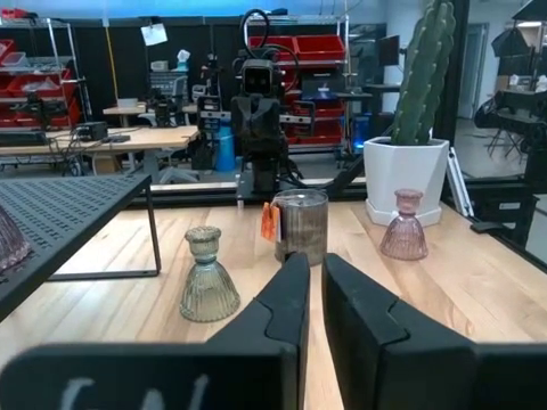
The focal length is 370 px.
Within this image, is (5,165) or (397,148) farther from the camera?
(5,165)

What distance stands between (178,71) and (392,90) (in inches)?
96.39

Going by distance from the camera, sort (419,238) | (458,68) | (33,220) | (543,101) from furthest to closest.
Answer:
(543,101) > (458,68) > (419,238) > (33,220)

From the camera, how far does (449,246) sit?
556 millimetres

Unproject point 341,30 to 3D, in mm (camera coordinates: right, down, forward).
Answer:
(805, -2074, 4357)

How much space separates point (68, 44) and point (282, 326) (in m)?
4.925

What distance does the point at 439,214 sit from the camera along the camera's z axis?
0.641m

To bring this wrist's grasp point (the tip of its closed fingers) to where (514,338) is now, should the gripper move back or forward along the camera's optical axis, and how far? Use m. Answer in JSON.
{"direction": "forward", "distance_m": 0.245}

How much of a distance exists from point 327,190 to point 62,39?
4432mm

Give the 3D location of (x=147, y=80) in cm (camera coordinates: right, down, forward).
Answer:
(-147.2, -145.9, 435.4)

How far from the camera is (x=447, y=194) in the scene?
2.468ft

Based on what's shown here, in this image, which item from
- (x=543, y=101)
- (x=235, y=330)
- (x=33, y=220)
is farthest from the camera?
(x=543, y=101)

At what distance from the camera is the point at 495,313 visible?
1.287 feet

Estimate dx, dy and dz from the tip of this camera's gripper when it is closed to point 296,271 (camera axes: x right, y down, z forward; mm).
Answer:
(-7, -4, -19)

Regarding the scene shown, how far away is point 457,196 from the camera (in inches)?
27.60

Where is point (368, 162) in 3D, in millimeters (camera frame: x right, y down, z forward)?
(168, -75, 647)

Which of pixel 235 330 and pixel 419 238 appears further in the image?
pixel 419 238

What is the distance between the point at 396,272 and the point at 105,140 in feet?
6.759

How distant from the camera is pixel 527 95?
811 millimetres

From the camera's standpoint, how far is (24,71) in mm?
3994

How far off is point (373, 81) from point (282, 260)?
4.417 m

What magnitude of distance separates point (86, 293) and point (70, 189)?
14.3cm

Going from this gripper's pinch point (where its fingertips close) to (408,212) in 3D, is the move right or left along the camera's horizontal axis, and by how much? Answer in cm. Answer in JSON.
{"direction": "right", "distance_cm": 17.8}

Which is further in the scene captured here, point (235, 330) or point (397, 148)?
point (397, 148)

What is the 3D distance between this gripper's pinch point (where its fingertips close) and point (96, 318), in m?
0.388

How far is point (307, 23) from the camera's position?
4335mm

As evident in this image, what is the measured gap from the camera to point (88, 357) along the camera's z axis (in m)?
0.035
